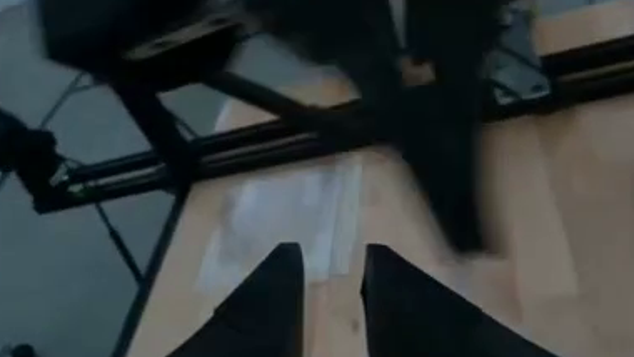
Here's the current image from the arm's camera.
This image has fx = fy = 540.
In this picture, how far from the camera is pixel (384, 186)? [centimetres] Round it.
~59 cm.
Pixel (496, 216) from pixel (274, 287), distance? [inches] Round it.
~18 in.
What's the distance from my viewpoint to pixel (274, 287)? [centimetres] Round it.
~8 cm.
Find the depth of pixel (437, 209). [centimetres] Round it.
~13 cm.
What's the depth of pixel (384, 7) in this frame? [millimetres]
~133 mm.
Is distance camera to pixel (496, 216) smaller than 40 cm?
Nope.
